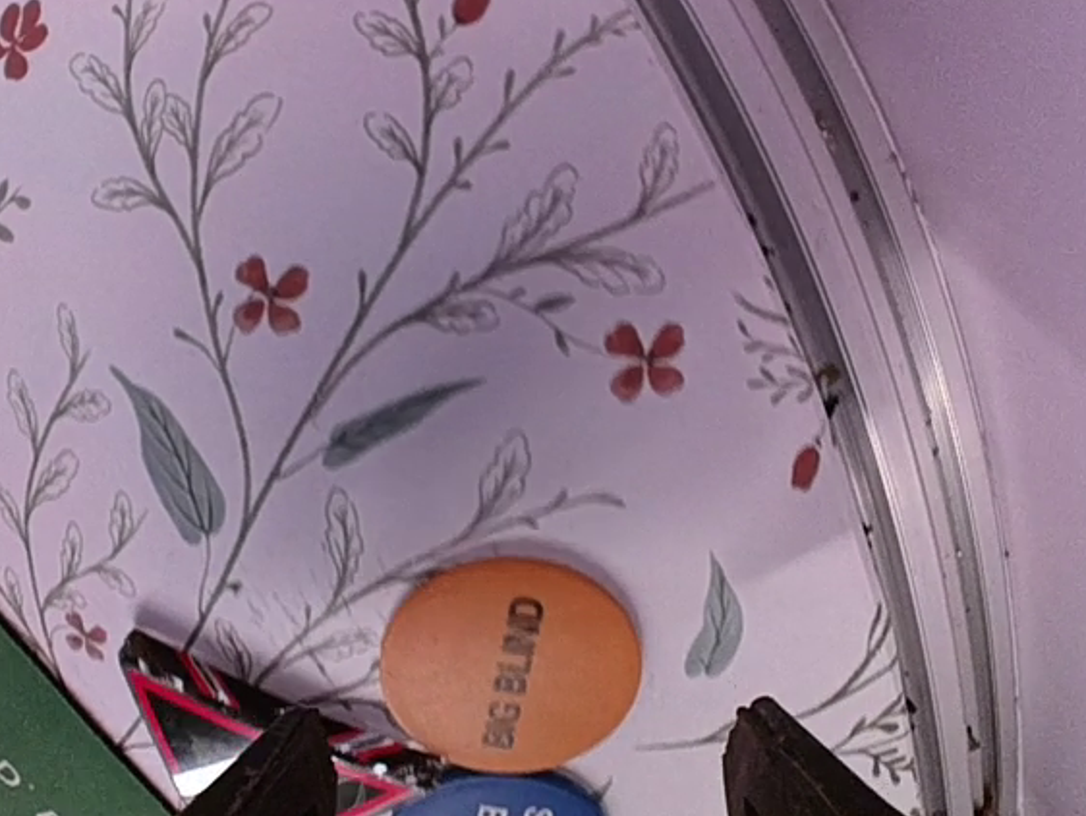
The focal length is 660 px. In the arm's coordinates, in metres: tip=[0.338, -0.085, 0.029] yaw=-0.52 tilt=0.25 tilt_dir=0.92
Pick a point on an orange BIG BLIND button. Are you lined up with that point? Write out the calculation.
Orange BIG BLIND button: at (511, 658)
Where the gripper would land: (525, 669)
Error right in the picture ≈ -0.003 m
Error up in the picture ≈ 0.003 m
Picture right, in the arm's axes = (cos(yaw), sin(yaw)) = (cos(-0.52), sin(-0.52)) = (0.868, -0.497)
Picture up, in the arm's axes = (-sin(yaw), cos(yaw)) = (0.497, 0.868)
Move = error right · picture right + error up · picture up = -0.003 · (0.868, -0.497) + 0.003 · (0.497, 0.868) = (-0.001, 0.004) m
New position = tip + move = (0.338, -0.085) + (-0.001, 0.004) = (0.337, -0.081) m
Distance to move = √((-0.001)² + 0.004²) = 0.004 m
Lined up (within 0.02 m)? 0.004 < 0.02, so yes
